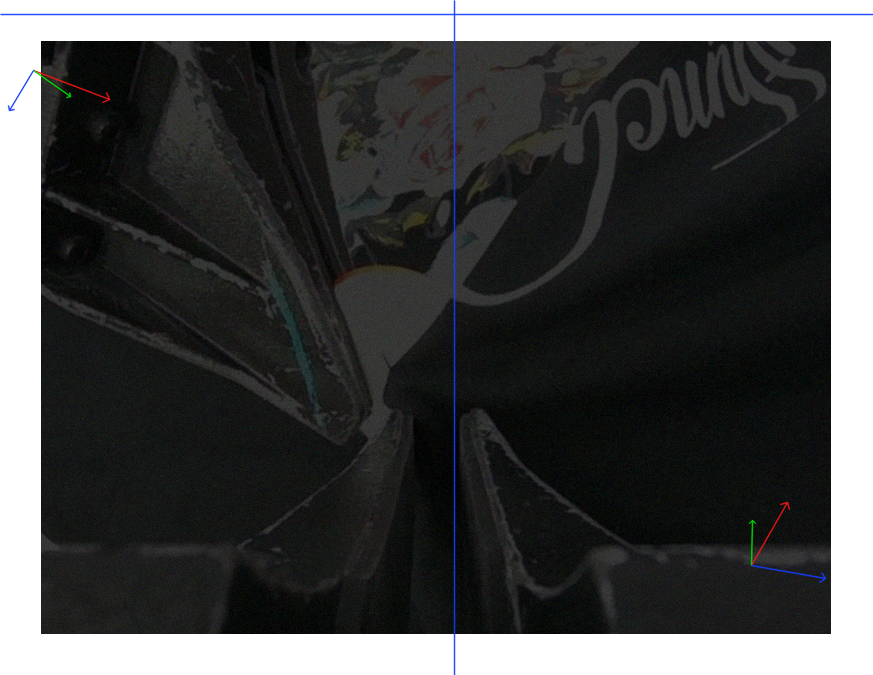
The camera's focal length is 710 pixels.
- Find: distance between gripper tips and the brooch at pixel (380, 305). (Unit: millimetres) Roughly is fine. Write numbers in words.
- Twenty-seven millimetres
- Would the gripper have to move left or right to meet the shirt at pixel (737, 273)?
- Right
